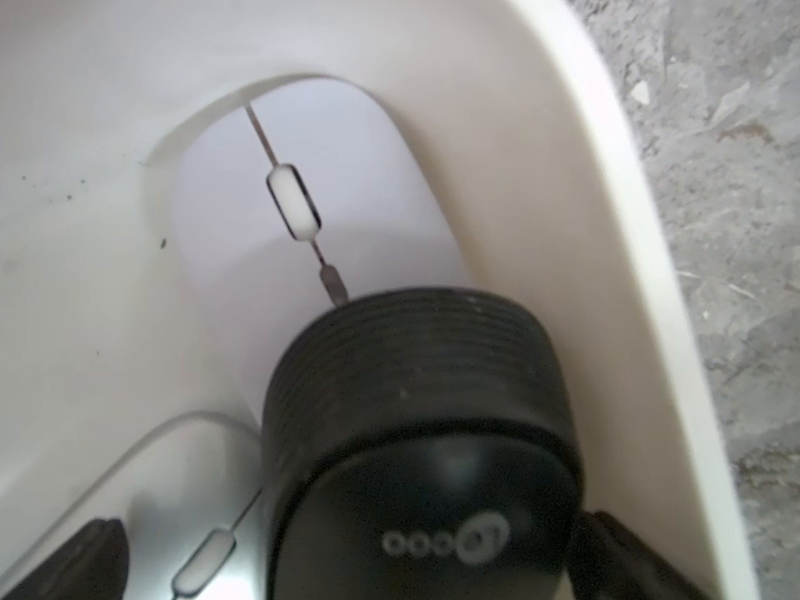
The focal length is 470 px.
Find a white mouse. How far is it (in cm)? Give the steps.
Pixel: (310, 222)
Edges: (197, 292), (420, 170)
Size in the image = sqrt((420 - 197)**2 + (292 - 170)**2) = 254 px
Physical size ~ 5.7 cm
Depth = focal length * physical size / size in the image = 470 * 5.7 / 254 = 10.5 cm
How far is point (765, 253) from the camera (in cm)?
13.9
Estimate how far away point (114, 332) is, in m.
0.118
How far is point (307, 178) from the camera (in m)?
0.106
